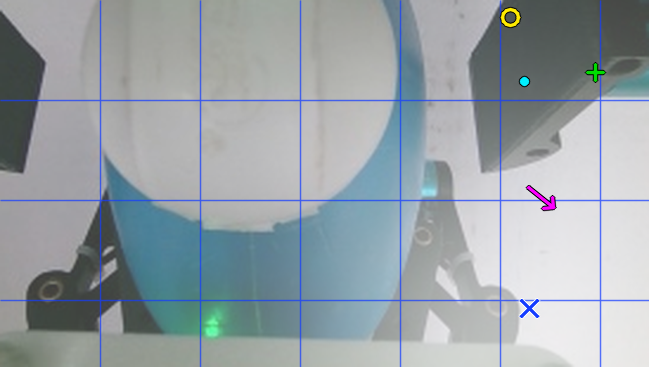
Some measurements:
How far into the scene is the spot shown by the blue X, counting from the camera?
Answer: 0.284 m
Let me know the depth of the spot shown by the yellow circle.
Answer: 0.090 m
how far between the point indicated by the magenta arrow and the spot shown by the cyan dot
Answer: 0.216 m
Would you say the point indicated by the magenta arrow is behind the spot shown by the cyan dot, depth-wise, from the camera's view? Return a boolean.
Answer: true
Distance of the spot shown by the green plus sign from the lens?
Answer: 0.068 m
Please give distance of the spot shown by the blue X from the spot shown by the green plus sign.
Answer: 0.242 m
